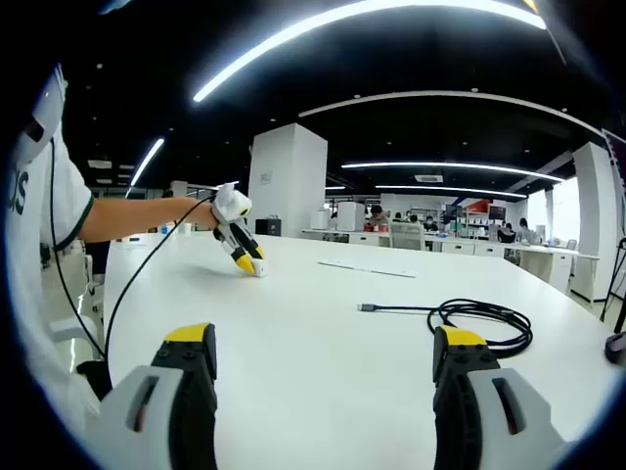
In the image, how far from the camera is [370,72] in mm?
1911

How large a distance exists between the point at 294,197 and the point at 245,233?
9.605 feet

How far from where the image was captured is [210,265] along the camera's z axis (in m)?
0.52

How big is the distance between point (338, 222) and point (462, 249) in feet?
5.41

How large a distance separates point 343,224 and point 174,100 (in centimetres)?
339.8

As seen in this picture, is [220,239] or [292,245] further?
[292,245]

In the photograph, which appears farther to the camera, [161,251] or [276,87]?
[276,87]

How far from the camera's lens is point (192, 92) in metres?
2.01

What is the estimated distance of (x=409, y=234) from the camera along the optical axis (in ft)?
6.58

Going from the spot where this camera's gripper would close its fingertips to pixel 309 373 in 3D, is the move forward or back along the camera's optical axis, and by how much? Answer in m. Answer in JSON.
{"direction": "forward", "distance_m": 0.025}

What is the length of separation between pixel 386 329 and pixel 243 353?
172 mm

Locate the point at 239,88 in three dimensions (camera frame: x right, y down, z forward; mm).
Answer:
(-1217, -2173, 2202)

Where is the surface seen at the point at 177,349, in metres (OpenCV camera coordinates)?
(-0.069, 0.052, 0.069)

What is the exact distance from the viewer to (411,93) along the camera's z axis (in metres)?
2.06

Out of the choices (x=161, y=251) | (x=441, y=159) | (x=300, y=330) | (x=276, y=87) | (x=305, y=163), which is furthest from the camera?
(x=441, y=159)

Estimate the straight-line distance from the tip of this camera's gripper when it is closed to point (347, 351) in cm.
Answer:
8.9

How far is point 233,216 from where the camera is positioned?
1.307 ft

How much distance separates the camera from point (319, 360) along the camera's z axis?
172 mm

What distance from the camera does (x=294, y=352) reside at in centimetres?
18.6

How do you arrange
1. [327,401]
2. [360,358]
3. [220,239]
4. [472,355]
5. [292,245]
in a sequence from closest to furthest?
[472,355], [327,401], [360,358], [220,239], [292,245]

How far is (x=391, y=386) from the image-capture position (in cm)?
13.2

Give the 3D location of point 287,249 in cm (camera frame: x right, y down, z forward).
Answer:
(-16.6, 4.4, 92.9)

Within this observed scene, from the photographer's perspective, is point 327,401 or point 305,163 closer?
point 327,401

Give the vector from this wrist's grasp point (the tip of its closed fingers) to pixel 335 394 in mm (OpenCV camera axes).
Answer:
(-2, 65, 0)

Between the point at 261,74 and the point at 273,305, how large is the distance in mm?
2904

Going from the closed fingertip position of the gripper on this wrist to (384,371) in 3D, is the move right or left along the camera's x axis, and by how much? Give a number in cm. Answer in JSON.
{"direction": "right", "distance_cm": 4.4}

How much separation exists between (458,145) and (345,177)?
9.649ft
